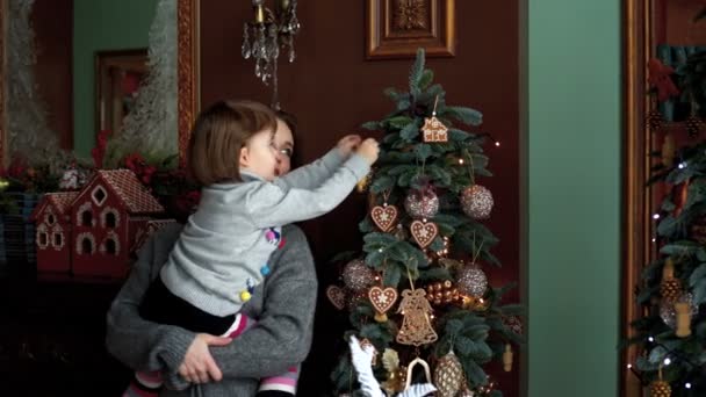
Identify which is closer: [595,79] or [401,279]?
[401,279]

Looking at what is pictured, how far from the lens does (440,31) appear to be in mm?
2834

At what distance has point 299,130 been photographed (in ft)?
9.98

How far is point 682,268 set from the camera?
2.16m

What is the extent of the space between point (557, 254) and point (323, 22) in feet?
3.98

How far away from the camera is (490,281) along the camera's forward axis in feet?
9.27

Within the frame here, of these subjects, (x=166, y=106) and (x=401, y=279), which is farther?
(x=166, y=106)

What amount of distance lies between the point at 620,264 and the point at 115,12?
7.18 ft

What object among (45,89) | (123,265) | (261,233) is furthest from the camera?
(45,89)

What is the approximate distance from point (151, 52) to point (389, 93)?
128 cm

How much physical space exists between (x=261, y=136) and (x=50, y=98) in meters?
1.67

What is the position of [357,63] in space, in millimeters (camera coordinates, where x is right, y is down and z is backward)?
(15, -501, -2967)

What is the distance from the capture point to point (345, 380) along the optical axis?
7.27 feet

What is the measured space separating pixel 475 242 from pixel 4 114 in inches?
90.2

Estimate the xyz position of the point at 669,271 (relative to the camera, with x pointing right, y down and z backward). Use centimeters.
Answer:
(85, 19, -214)

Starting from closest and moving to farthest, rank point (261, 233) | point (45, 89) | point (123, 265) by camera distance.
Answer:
point (261, 233) < point (123, 265) < point (45, 89)

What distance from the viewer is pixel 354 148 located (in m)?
2.37

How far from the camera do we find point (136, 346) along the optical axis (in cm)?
209

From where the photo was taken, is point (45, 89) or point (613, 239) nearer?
point (613, 239)

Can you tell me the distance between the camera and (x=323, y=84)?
9.91ft

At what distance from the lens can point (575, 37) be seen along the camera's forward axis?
284 centimetres

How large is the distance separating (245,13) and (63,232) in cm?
108

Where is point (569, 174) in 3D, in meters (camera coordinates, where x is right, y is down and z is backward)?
(0.77, -0.09, -2.86)
